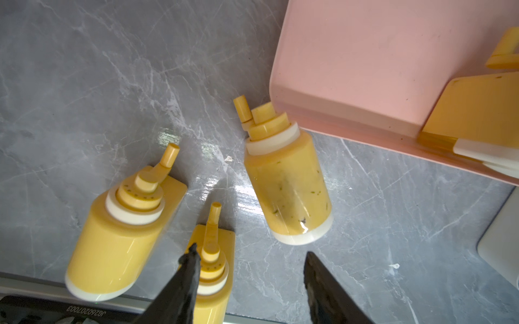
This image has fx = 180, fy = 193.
- Looking at the image, how far left or right of the fingertips is the seemingly pink tray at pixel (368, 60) in inches? Answer in JSON. Positive means left.
- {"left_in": -4}
- The seemingly pink tray: how far in front of the fingers, along the direction the hand points in inches? Answer in JSON.
- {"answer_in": 5}
- Find the gripper-frame vertical offset from the pointing axis to the seemingly pink tray. Answer in inches. Answer in JSON. Count up as positive.
- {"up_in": 4}
